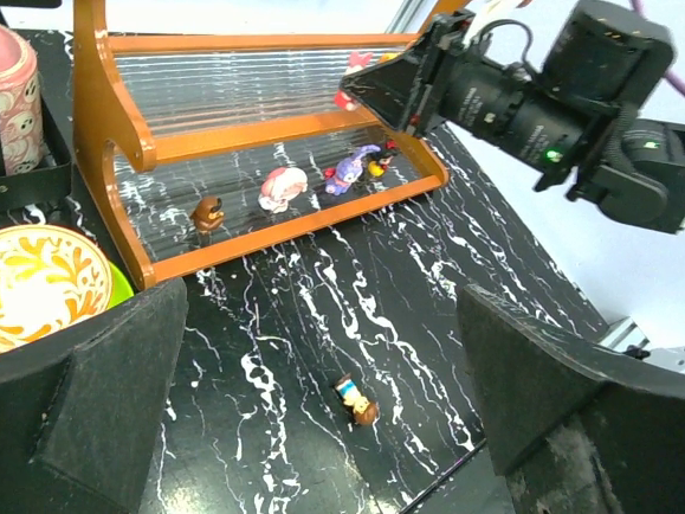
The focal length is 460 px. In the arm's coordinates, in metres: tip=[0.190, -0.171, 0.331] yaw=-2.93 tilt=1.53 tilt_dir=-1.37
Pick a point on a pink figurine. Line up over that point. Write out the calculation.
Pink figurine: pixel (284, 185)
Going straight down, the gripper lands at: (168, 473)
Offset right in the image ≈ 0.054 m
Offset up in the image ≈ 0.284 m
Image right, in the arm's axes = (cos(yaw), sin(yaw)) = (cos(-2.93), sin(-2.93)) = (-0.978, -0.210)
Image up, in the arm's axes = (-sin(yaw), cos(yaw)) = (0.210, -0.978)
Move = offset right × image right + offset up × image up = 0.054 × (-0.978, -0.210) + 0.284 × (0.210, -0.978) = (0.007, -0.289) m
Goal = tip + move = (0.190, -0.171) + (0.007, -0.289) = (0.197, -0.460) m
Length of the move = √(0.007² + (-0.289)²) = 0.289 m
Lined up before moving (within 0.02 m)? 0.289 ≥ 0.02, so no
